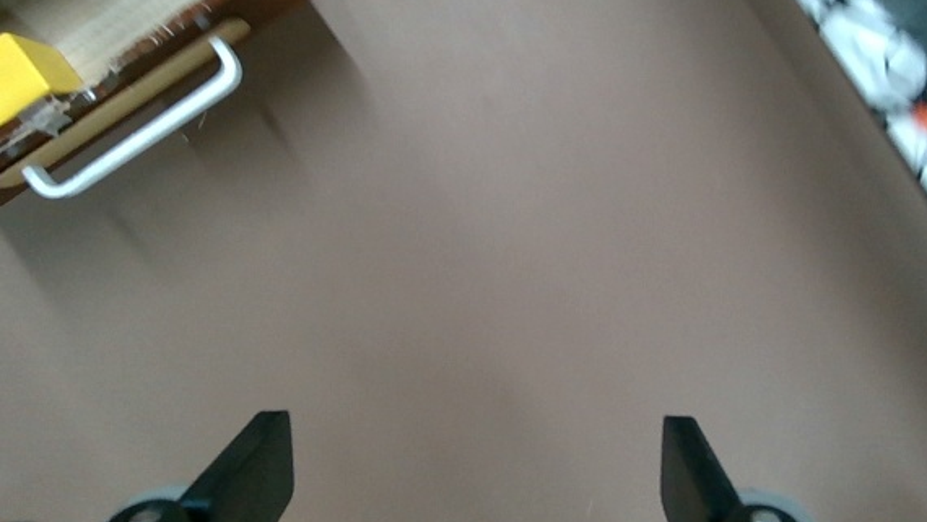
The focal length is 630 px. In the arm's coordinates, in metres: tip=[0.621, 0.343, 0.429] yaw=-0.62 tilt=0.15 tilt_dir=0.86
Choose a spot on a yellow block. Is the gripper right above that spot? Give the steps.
Yellow block: at (34, 69)
Spot straight below the gripper: (503, 282)
Offset right in the picture ≈ -0.286 m
Offset up in the picture ≈ 0.156 m
Picture right, in the arm's axes = (cos(yaw), sin(yaw)) = (cos(-0.62), sin(-0.62)) = (0.814, -0.581)
Picture up, in the arm's axes = (-sin(yaw), cos(yaw)) = (0.581, 0.814)
Move = offset right × picture right + offset up × picture up = -0.286 × (0.814, -0.581) + 0.156 × (0.581, 0.814) = (-0.142, 0.293) m
Goal = tip + move = (0.621, 0.343) + (-0.142, 0.293) = (0.479, 0.636) m
Length of the move = √((-0.142)² + 0.293²) = 0.326 m
Lined up (within 0.02 m)? 0.326 ≥ 0.02, so no
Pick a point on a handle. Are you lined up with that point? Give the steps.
Handle: at (221, 85)
Spot straight below the gripper: (503, 282)
Offset right in the picture ≈ -0.201 m
Offset up in the picture ≈ 0.160 m
Picture right, in the arm's axes = (cos(yaw), sin(yaw)) = (cos(-0.62), sin(-0.62)) = (0.814, -0.581)
Picture up, in the arm's axes = (-sin(yaw), cos(yaw)) = (0.581, 0.814)
Move = offset right × picture right + offset up × picture up = -0.201 × (0.814, -0.581) + 0.160 × (0.581, 0.814) = (-0.071, 0.247) m
Goal = tip + move = (0.621, 0.343) + (-0.071, 0.247) = (0.550, 0.590) m
Length of the move = √((-0.071)² + 0.247²) = 0.257 m
Lined up (within 0.02 m)? 0.257 ≥ 0.02, so no
